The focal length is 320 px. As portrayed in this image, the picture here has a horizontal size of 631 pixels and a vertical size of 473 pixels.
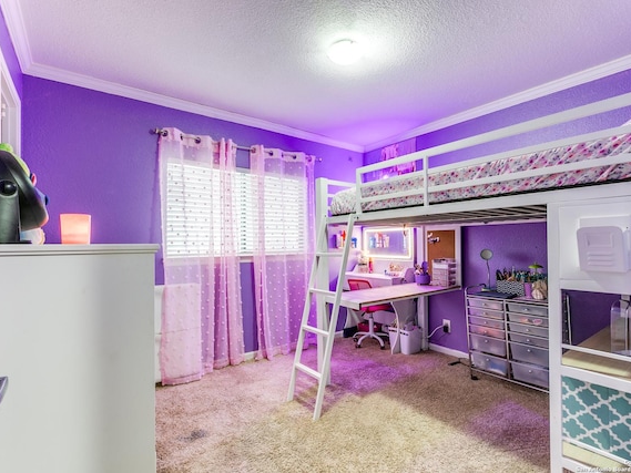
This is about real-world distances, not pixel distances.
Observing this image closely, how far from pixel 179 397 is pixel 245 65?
2.73m

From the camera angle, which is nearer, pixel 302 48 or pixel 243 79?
pixel 302 48

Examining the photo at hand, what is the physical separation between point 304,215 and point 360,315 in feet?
5.43

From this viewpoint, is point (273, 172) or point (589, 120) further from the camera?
point (273, 172)

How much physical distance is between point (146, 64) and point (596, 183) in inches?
116

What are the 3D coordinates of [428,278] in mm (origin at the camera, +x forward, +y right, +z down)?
(3473, 1238, 460)

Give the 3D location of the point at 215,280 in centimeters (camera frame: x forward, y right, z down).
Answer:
(323, -102, 45)

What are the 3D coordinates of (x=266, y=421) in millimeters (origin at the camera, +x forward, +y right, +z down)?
(2241, -345, 1307)

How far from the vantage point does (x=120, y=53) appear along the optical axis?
230 cm

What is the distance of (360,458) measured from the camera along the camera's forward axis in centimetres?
185

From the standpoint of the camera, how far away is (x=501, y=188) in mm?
1723

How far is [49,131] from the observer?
252cm

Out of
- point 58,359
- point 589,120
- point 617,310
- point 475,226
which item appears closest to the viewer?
point 58,359

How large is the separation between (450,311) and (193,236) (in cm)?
287

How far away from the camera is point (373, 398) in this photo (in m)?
2.55

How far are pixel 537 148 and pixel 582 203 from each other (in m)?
0.33

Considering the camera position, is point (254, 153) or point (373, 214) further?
point (254, 153)

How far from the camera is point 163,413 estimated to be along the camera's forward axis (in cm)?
238

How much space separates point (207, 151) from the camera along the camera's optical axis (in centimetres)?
318

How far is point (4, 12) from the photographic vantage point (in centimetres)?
183

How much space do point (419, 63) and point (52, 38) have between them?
8.49 feet

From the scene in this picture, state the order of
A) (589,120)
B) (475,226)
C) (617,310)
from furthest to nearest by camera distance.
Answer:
1. (475,226)
2. (589,120)
3. (617,310)

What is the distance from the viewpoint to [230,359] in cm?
327
